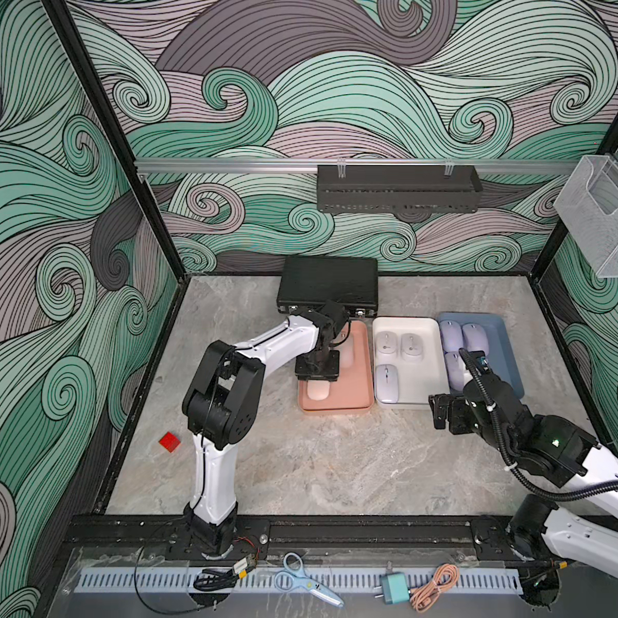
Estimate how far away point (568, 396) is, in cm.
96.4
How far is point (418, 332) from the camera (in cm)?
109.1
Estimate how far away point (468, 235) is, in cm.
118.3
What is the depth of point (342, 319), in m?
0.828
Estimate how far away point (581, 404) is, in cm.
95.2
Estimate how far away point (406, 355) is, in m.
1.005
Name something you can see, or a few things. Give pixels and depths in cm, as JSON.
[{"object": "white mouse", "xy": [387, 341], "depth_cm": 103.7}, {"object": "black case", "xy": [357, 280], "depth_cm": 113.0}]
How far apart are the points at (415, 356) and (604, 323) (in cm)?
49.4
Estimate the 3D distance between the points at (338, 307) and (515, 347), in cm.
56.0
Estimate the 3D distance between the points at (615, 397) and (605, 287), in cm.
27.6
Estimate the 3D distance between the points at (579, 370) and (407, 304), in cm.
51.5
